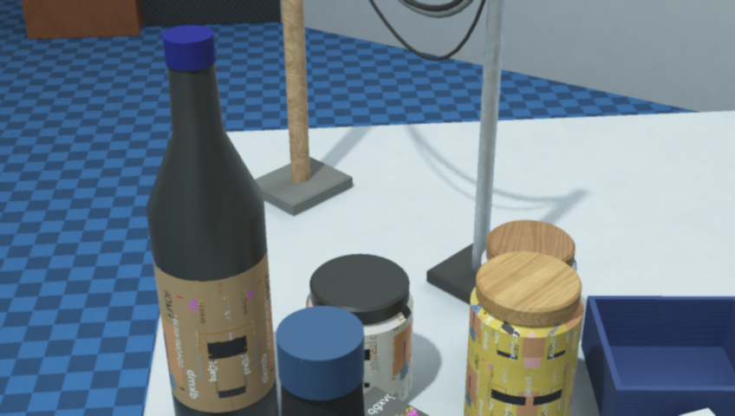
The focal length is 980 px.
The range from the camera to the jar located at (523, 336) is 635 millimeters.
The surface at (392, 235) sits 949 millimeters from the camera.
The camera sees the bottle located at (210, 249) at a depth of 610 millimeters.
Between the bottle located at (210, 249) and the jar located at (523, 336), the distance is 209 millimeters.
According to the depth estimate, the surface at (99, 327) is 2078 millimeters from the camera.
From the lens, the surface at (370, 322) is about 683 millimeters away.
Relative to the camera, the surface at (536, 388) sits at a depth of 657 millimeters.
